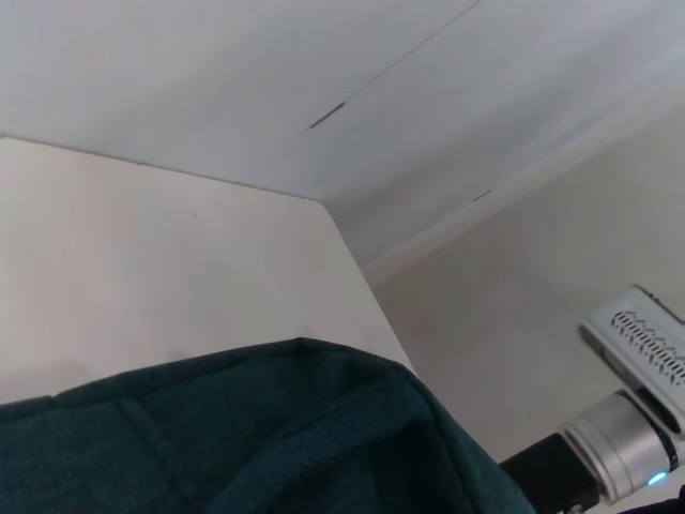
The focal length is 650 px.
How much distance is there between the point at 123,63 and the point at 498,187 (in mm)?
974

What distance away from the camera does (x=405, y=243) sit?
1.344 m

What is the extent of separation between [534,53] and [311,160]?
27.9 cm

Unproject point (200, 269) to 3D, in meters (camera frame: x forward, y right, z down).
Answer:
(0.546, -0.113, 0.008)

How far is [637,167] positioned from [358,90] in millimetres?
1014

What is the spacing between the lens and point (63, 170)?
46.2cm

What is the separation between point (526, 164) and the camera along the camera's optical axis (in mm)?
1219

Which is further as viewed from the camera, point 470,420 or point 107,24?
point 470,420

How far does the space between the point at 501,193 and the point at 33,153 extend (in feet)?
3.407

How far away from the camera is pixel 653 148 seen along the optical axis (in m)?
1.400

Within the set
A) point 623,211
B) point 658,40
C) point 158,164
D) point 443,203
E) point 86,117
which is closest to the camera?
point 86,117

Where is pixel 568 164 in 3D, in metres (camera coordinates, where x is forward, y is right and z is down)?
(1.386, 0.492, -0.203)

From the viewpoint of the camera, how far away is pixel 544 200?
1.469 metres

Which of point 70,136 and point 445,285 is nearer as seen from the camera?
point 70,136

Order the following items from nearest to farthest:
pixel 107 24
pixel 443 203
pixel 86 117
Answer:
pixel 107 24, pixel 86 117, pixel 443 203

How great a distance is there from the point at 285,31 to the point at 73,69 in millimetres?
150

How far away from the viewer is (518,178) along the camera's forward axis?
128.5 centimetres

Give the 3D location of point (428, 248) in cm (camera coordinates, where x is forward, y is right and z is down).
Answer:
(148.9, 21.2, -2.6)

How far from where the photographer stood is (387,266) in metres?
1.455

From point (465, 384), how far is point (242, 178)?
1037mm

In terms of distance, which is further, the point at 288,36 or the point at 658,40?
the point at 658,40

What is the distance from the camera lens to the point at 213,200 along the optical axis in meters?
0.622

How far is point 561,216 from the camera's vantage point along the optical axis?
57.60 inches
